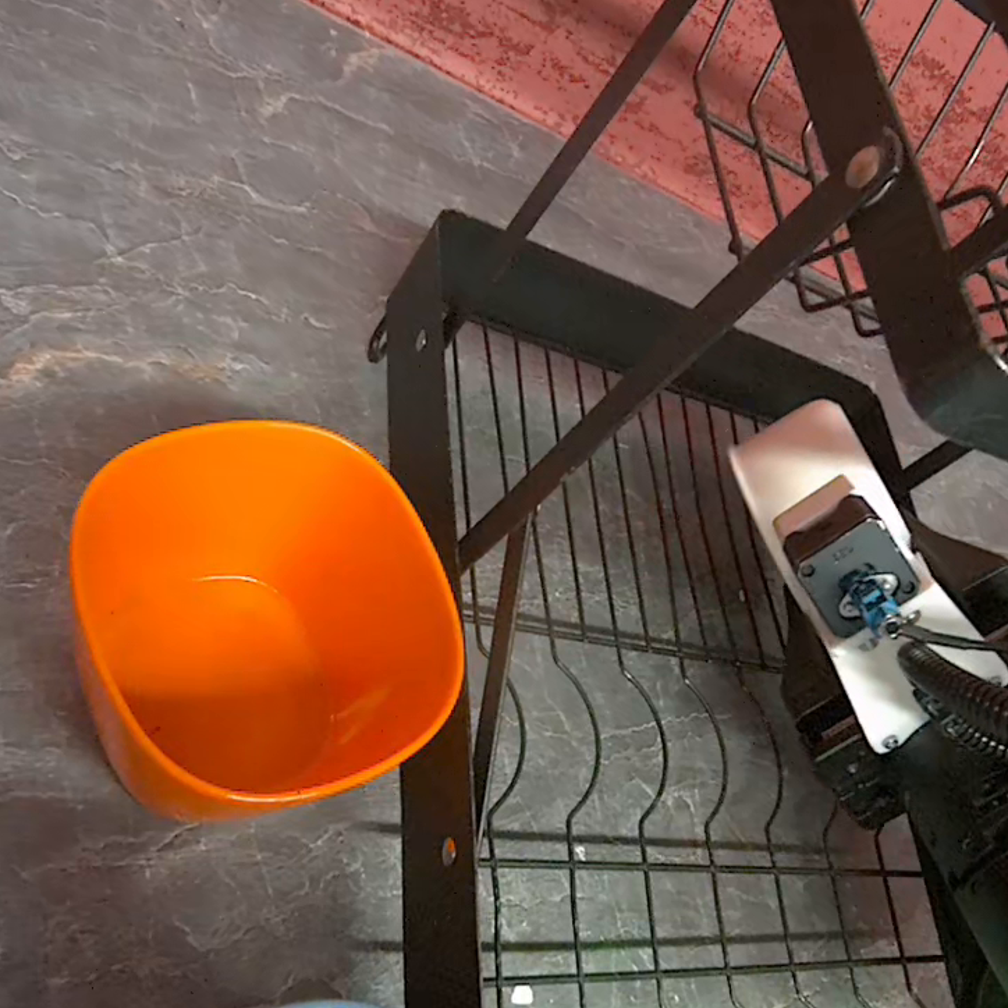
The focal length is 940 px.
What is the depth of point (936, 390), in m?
0.177
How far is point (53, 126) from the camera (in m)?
0.393
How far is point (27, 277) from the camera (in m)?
0.359
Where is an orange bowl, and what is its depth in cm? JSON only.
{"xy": [265, 602], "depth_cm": 35.2}
